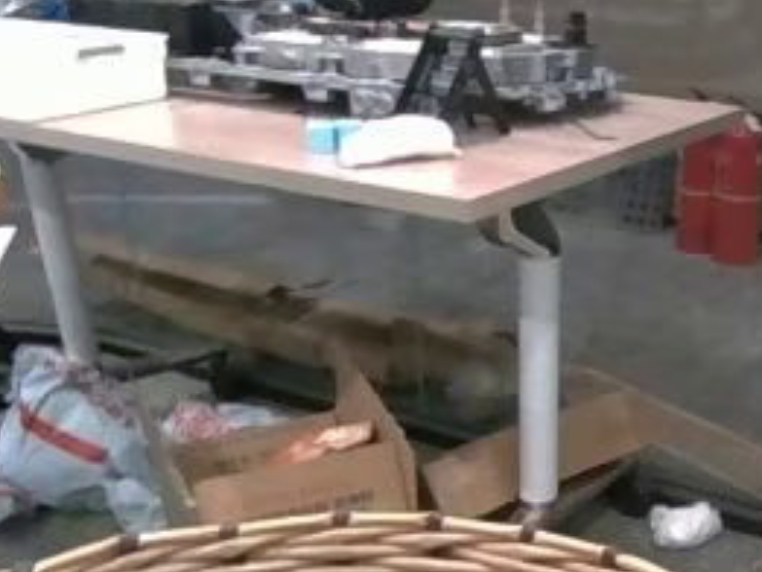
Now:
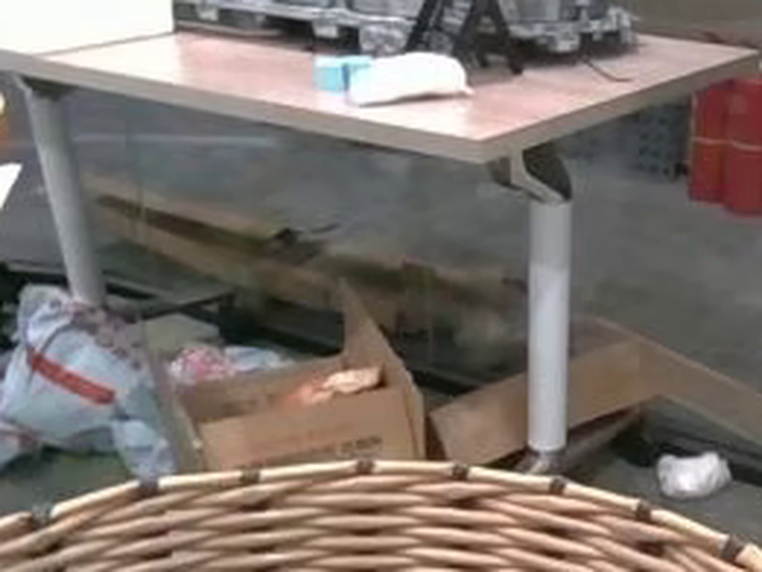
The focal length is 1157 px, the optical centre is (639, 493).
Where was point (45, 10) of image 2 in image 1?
[40, 78]
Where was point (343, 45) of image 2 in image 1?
[333, 108]
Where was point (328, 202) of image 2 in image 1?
[320, 259]
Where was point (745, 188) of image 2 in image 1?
[733, 239]
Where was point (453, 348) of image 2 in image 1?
[445, 402]
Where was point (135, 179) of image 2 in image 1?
[130, 239]
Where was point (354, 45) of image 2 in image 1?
[344, 108]
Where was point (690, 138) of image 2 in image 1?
[677, 191]
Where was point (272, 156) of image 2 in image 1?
[265, 215]
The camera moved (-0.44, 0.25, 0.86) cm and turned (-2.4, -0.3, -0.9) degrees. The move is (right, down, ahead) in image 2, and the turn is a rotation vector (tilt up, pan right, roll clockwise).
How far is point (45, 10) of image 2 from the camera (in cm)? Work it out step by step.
Same point in image 1: (40, 78)
Lens distortion: too large to triangulate
Depth ≈ 146.6 cm
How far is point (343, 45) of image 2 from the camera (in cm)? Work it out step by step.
Same point in image 1: (333, 108)
Lens distortion: small
With the camera's turn undone = (333, 108) rotated by (2.4, 0.3, 0.9) degrees = (341, 49)
Parallax in y = 49 - 45 = 4 px, too small to triangulate
Depth ≈ 149.5 cm
